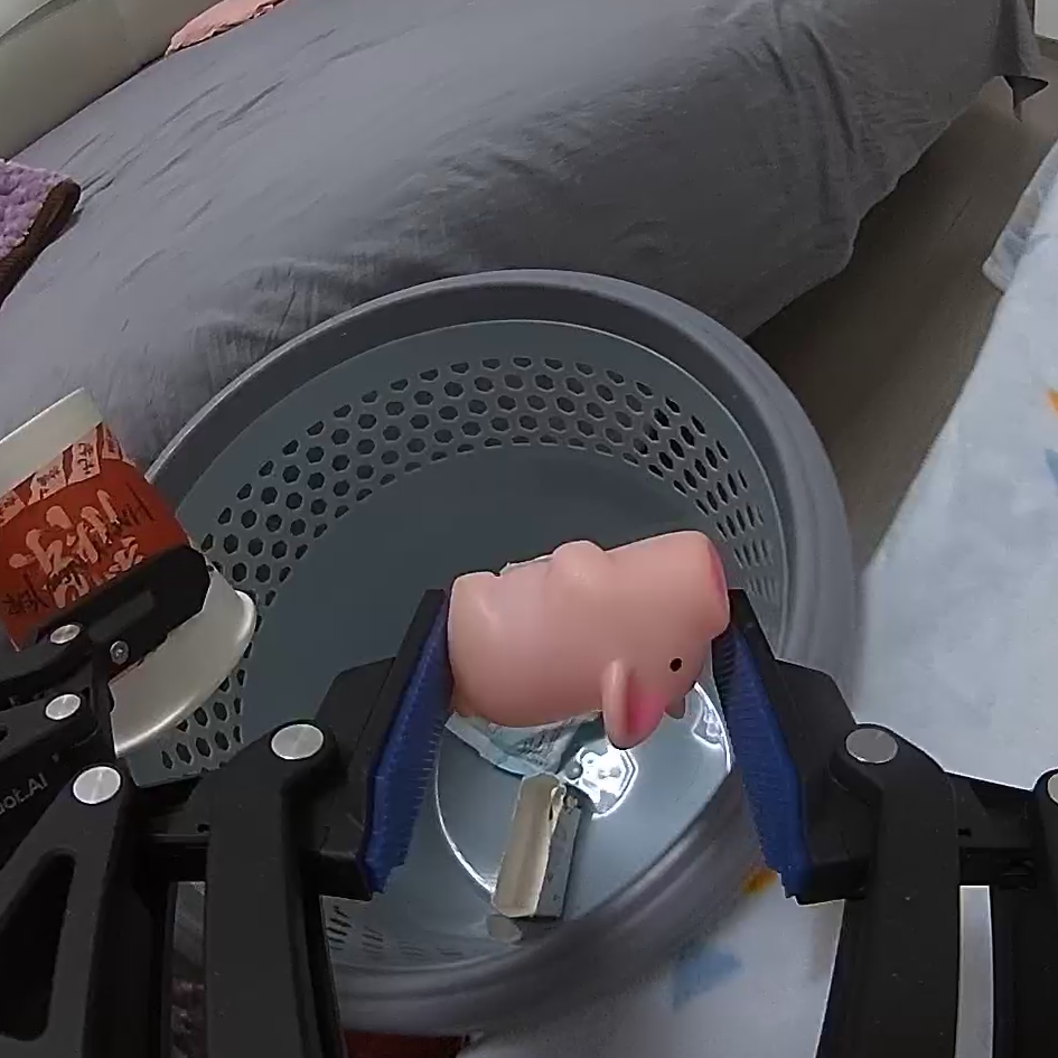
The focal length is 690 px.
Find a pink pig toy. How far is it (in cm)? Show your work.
Pixel: (582, 628)
Endpoints: (580, 540), (595, 709)
Size in pixels = sqrt((595 - 580)^2 + (709 - 540)^2) = 170 px
Real size: about 2.6 cm
Distance from the camera = focal length * real size / size in pixels = 690 * 2.6 / 170 = 10.6 cm
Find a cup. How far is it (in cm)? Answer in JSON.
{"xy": [54, 512], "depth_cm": 12.5}
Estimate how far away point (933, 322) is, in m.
0.870
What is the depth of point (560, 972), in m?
0.111
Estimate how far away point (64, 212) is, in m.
0.518
